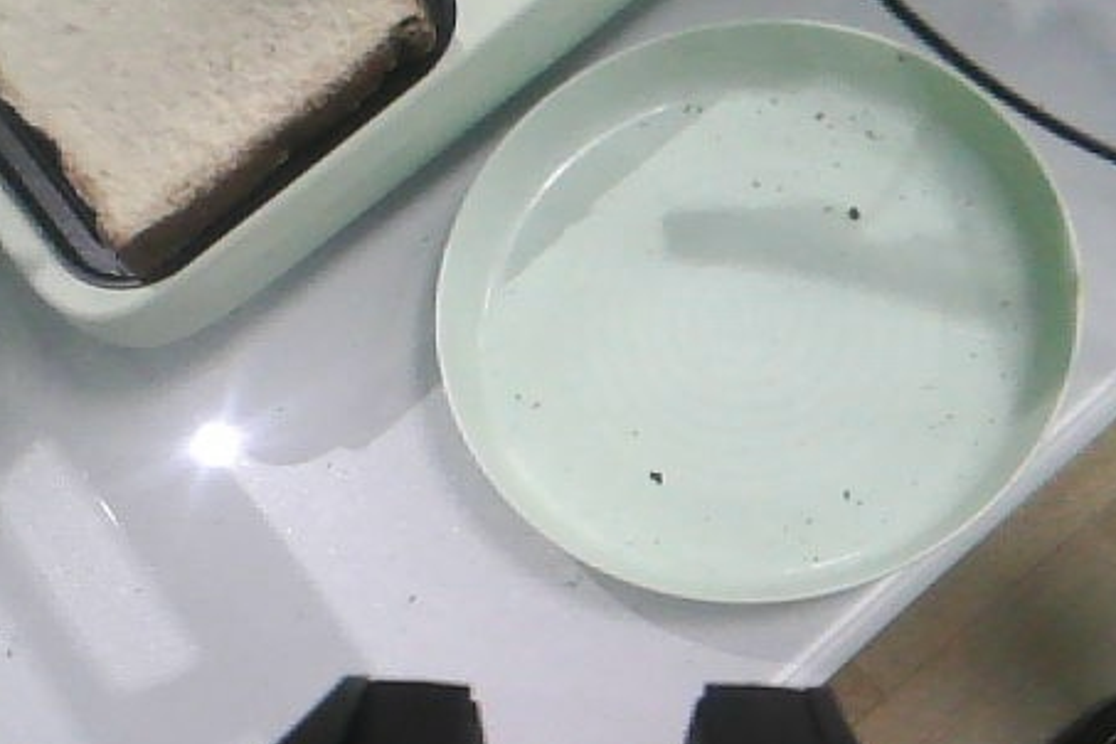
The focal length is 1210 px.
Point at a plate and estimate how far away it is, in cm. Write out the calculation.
Position in the image: (757, 296)
Endpoints: (439, 311), (1077, 311)
Apparent size = 1077 - 439 = 638 px
Actual size: about 18.4 cm
Distance = focal length * actual size / apparent size = 1210 * 18.4 / 638 = 34.9 cm
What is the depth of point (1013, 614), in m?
1.052
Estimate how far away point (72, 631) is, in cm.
37.6
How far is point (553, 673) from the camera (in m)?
0.353
